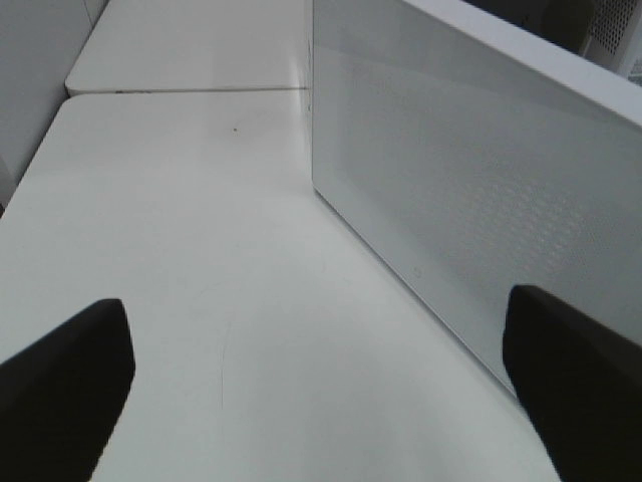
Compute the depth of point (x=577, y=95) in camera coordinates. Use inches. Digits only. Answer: 10.1
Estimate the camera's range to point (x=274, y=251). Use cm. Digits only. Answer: 51.9
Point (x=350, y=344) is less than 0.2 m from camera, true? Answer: no
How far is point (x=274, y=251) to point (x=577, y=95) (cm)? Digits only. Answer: 33.2
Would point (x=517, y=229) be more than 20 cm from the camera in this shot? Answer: yes
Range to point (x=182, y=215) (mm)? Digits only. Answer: 556
